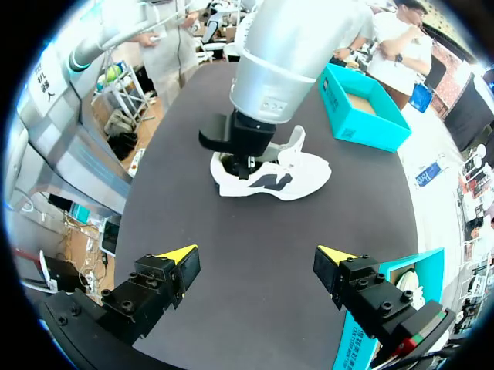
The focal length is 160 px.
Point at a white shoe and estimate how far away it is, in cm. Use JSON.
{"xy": [299, 173], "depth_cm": 35.0}
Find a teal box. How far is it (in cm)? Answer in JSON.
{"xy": [383, 130], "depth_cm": 39.8}
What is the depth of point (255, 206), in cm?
38.8
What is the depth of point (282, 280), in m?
0.319
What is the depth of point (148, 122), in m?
1.570
